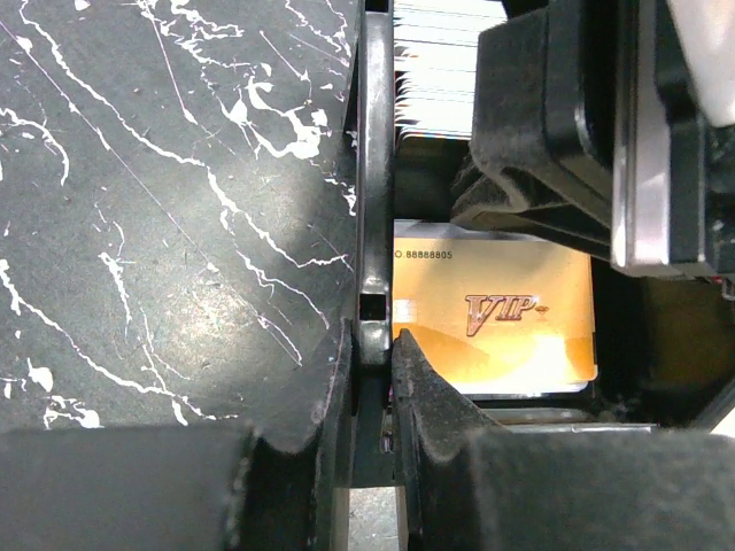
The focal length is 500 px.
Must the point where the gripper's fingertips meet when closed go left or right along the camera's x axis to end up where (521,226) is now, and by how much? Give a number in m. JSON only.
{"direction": "right", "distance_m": 0.049}

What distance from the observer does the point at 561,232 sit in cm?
15.8

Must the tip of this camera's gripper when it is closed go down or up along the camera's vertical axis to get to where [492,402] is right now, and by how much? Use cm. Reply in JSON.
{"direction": "down", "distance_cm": 2.7}

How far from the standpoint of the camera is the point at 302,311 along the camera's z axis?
201 millimetres

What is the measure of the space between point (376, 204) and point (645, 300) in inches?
4.38

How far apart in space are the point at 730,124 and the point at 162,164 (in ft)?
0.614

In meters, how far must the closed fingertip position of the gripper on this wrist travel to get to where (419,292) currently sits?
0.033

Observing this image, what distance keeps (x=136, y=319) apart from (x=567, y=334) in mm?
160

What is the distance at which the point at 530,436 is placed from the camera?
0.109 feet

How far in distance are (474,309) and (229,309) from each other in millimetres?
94

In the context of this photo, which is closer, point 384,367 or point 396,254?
point 384,367

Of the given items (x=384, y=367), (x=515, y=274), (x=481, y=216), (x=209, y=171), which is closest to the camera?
(x=384, y=367)

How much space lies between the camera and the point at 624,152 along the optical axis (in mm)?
70

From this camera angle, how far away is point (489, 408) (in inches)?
7.12

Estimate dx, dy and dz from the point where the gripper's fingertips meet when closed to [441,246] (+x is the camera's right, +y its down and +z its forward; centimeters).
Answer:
(2.5, -3.0, 2.7)

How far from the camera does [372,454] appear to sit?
4.90 inches

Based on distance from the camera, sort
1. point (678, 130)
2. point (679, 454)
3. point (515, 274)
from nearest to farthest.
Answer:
point (679, 454) → point (678, 130) → point (515, 274)

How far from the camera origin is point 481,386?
177mm

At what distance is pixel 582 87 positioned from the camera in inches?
2.68

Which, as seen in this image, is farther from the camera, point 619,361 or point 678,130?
point 619,361

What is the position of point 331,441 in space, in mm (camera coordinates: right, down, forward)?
(-5, 25, 75)

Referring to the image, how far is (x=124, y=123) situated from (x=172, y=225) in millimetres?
45

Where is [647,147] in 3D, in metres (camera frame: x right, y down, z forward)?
(0.039, -0.018, 0.068)

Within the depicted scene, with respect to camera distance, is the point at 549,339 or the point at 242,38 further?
the point at 242,38

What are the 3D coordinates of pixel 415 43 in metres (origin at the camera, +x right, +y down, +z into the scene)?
(0.016, -0.079, 0.168)

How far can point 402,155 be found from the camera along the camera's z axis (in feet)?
0.553

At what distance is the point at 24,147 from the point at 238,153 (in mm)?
77
